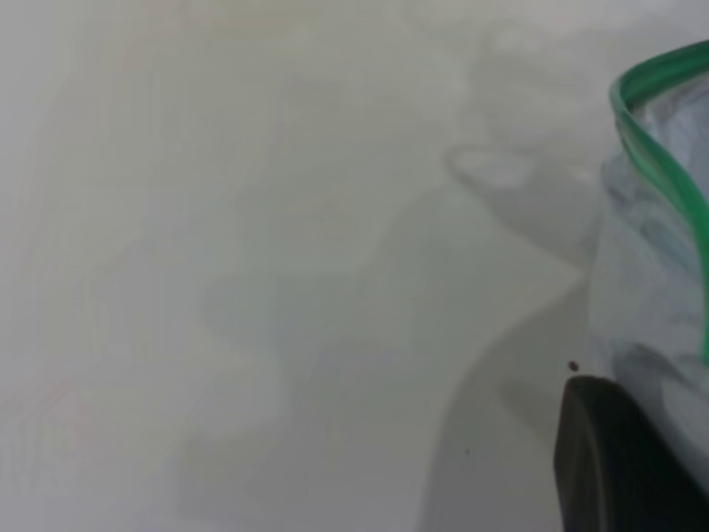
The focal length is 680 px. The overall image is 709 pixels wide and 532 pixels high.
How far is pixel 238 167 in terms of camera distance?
35.9 cm

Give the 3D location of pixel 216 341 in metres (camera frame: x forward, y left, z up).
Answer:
(0.296, 0.063, -0.030)

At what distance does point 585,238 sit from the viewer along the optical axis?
33.4 centimetres

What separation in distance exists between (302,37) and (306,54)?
0.69 inches

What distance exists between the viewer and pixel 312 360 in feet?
0.96

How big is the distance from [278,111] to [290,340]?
15.1cm

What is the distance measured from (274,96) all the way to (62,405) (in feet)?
0.68

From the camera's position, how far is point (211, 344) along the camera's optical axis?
29.5 cm

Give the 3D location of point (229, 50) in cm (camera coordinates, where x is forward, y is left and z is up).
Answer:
(41.7, 8.1, 13.7)

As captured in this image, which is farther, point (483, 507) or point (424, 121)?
point (424, 121)

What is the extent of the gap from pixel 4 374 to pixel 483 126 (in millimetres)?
267

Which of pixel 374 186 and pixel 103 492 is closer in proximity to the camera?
pixel 103 492

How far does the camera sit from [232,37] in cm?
42.4

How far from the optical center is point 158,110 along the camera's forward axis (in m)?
0.38

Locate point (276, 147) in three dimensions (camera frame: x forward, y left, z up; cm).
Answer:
(36.8, 4.6, 6.8)

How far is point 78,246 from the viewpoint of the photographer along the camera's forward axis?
32.5 centimetres

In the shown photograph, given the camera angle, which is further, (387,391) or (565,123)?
(565,123)

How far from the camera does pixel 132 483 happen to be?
25.9 cm

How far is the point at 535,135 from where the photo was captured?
1.238 ft

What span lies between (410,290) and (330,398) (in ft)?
0.21
